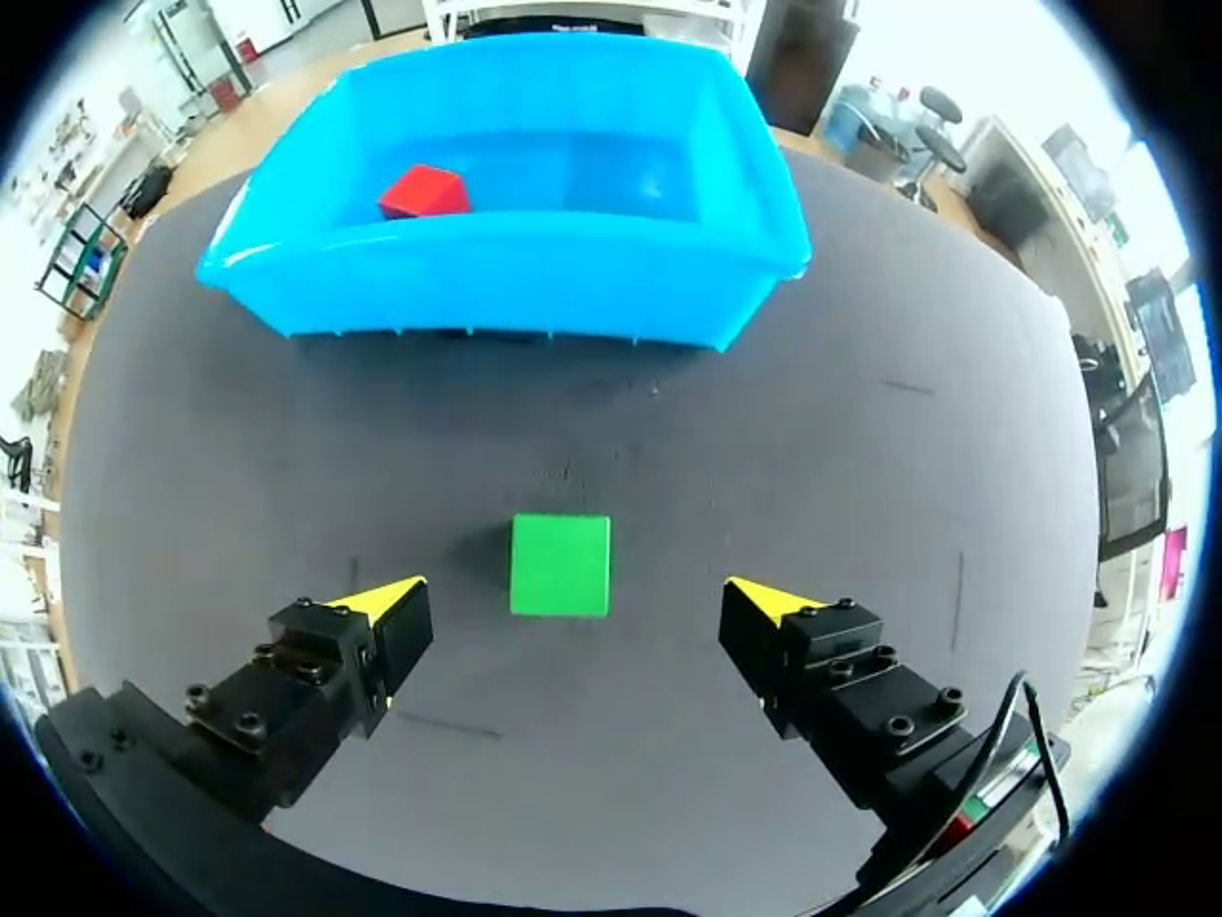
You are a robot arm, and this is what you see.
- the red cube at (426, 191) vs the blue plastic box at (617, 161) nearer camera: the red cube
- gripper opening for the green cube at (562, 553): 2.9cm
